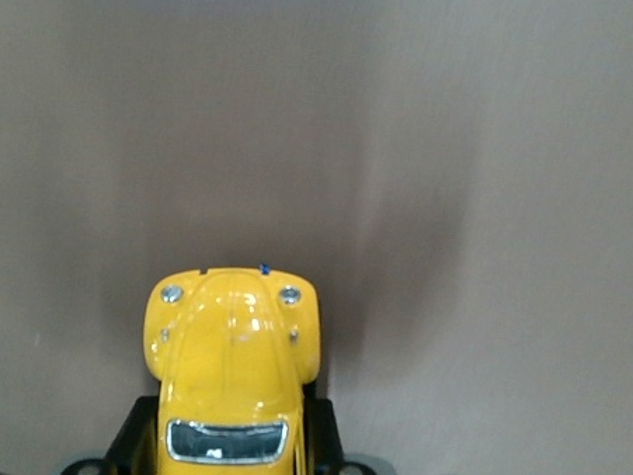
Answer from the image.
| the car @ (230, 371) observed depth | 13.2 cm |
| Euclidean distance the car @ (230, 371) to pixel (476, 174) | 8.1 cm |
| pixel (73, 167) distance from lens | 15.0 cm |
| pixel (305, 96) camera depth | 14.4 cm |
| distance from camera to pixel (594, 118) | 14.3 cm |
